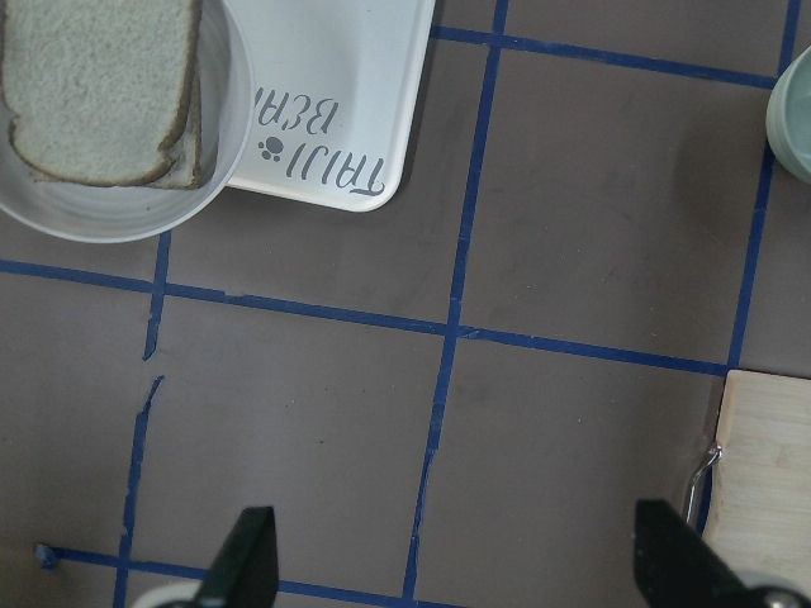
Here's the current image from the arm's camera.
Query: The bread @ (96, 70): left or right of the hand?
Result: My answer: left.
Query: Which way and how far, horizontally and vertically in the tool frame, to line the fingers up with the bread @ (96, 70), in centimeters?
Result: It's 20.9 centimeters left and 18.6 centimeters up in the gripper's frame.
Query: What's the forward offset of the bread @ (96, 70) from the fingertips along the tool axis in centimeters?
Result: Looks like 22.6 centimeters.
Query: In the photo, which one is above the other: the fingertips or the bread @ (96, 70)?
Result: In the photo, the bread @ (96, 70) is above the fingertips.
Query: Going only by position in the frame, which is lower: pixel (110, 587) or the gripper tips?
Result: In the frame, pixel (110, 587) appears lower than the gripper tips.
